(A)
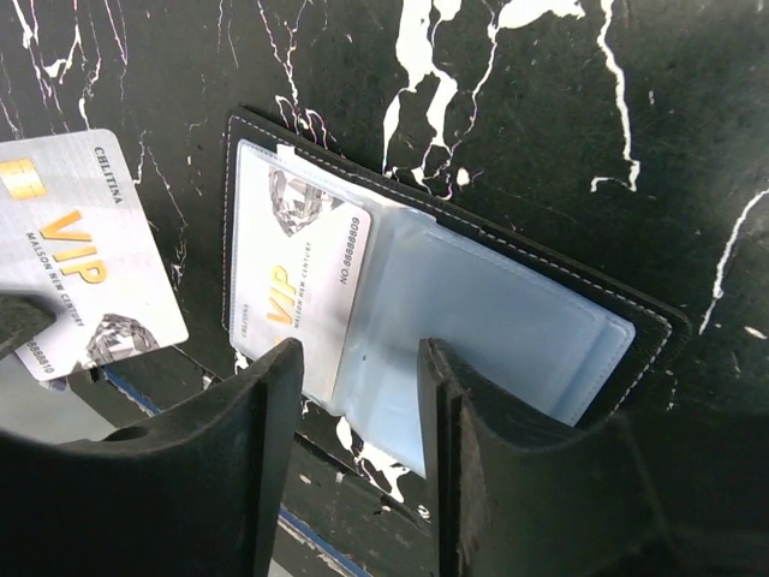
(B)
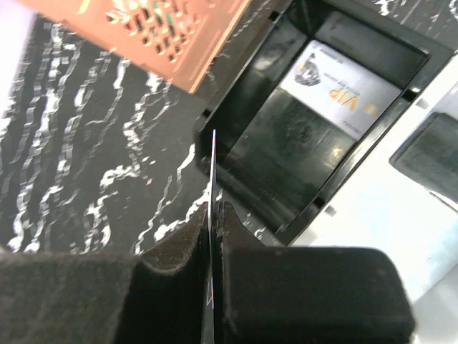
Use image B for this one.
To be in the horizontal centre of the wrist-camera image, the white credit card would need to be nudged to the left.
